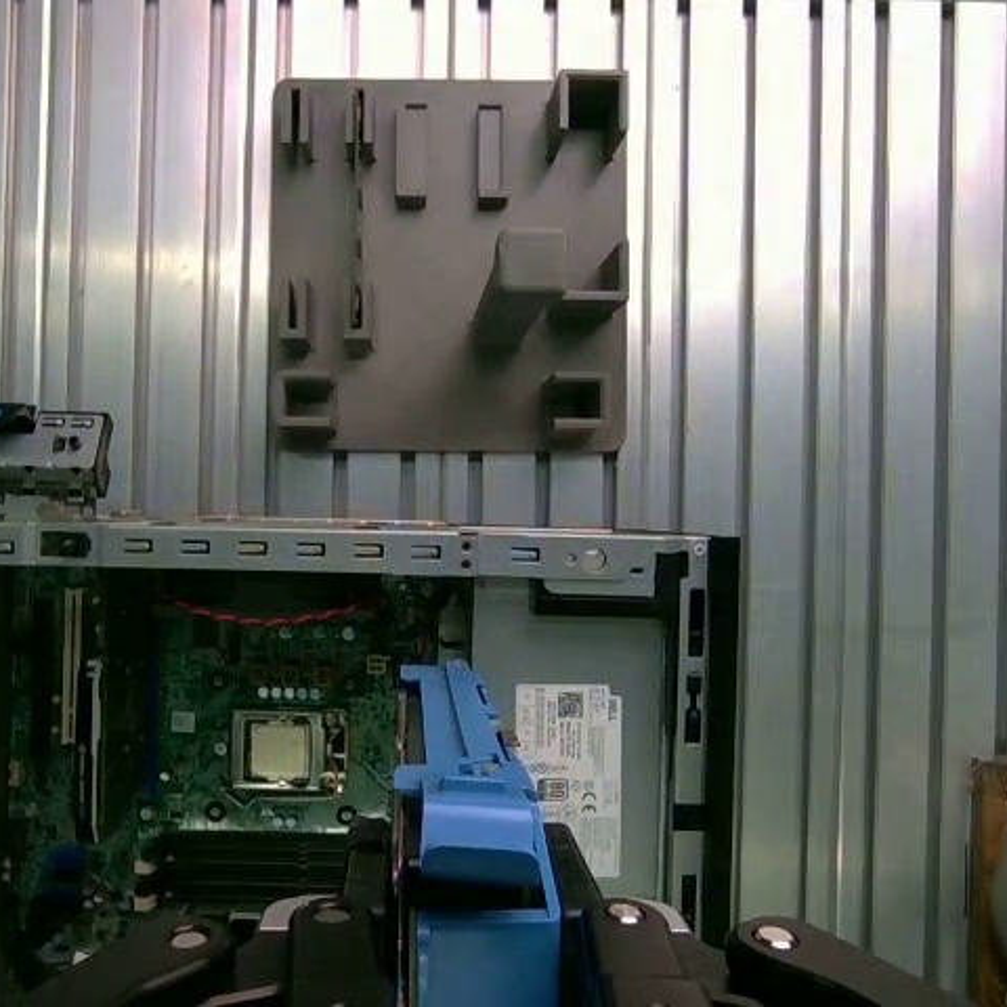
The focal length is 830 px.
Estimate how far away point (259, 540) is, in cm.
31.7
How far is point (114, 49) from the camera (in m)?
0.49
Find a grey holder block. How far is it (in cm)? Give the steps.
Pixel: (525, 282)
Opposite edges: (490, 278), (556, 298)
Span in the image = √((556 - 490)² + (298 - 278)²) = 69 px
Physical span ≈ 2.9 cm
Depth = focal length · physical span / span in the image = 830 · 2.9 / 69 = 34.9 cm
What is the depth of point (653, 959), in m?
0.10
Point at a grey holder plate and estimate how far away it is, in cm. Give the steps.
Pixel: (450, 261)
Opposite edges: (448, 82), (448, 450)
Span in the image = 450 - 82 = 368 px
Physical span ≈ 21.3 cm
Depth = focal length · physical span / span in the image = 830 · 21.3 / 368 = 48.0 cm
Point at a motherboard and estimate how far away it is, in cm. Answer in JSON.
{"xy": [204, 718], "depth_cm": 47.1}
